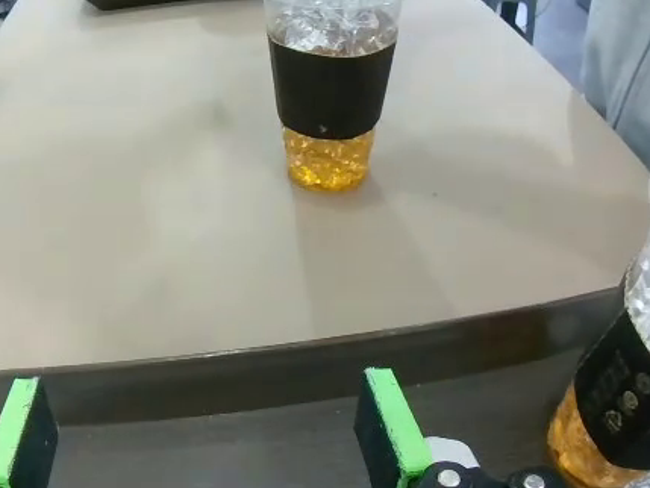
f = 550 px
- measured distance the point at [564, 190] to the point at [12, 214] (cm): 39
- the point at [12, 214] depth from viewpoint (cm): 33
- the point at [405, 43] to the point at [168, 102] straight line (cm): 25
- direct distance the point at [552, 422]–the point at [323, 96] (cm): 21
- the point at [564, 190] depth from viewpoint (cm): 38
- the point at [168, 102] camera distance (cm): 43
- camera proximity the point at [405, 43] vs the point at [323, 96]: point at [323, 96]
